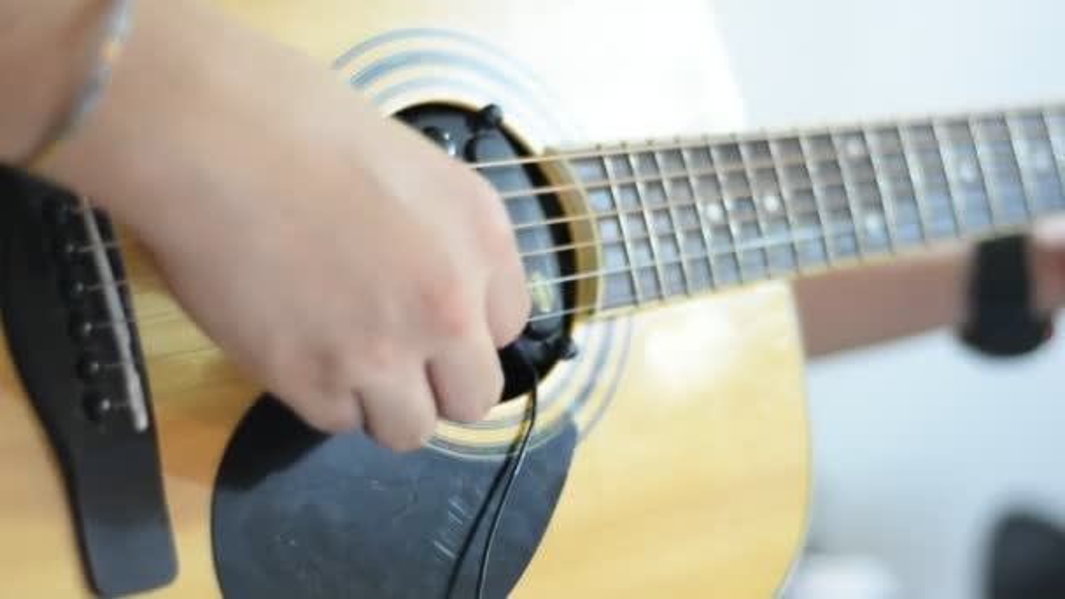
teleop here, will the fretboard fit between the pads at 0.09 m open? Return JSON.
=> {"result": true}
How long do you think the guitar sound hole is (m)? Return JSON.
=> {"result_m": 0.09}
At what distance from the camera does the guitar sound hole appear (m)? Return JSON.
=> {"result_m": 0.61}
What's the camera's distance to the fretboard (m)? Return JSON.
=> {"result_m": 0.68}
